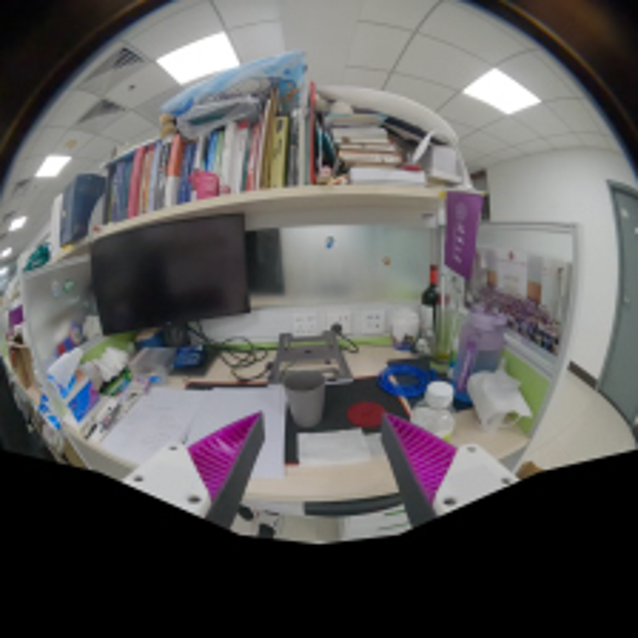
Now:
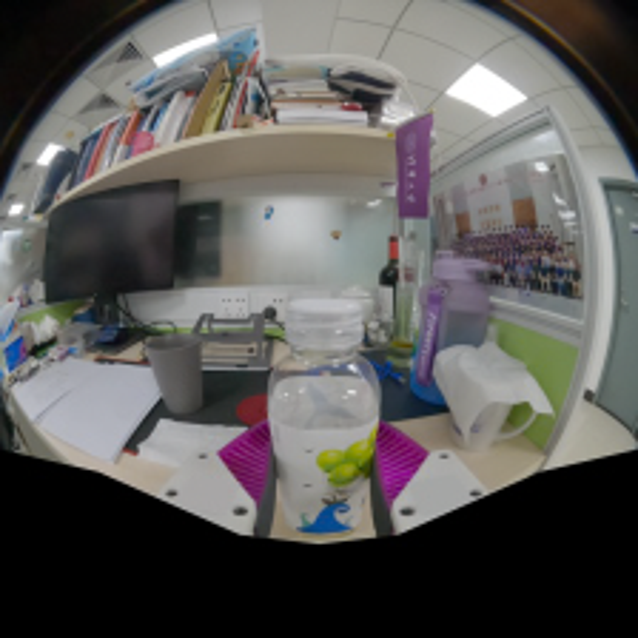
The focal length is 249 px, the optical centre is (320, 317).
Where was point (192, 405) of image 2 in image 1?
[317, 420]
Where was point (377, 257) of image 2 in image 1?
[419, 279]
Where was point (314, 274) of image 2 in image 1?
[369, 294]
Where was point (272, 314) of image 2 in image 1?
[338, 329]
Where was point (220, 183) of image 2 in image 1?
[283, 215]
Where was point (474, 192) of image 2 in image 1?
[503, 261]
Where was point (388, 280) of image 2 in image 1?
[429, 301]
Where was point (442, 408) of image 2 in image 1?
[471, 405]
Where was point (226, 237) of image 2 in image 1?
[293, 265]
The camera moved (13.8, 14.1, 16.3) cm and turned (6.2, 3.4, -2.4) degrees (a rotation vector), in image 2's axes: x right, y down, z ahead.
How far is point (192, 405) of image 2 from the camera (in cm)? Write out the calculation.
In image 1: (317, 420)
Lens distortion: too large to triangulate
Depth by eye ≈ 30.0 cm
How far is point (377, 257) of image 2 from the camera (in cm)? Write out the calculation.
In image 1: (419, 279)
Lens distortion: too large to triangulate
Depth by eye ≈ 70.2 cm
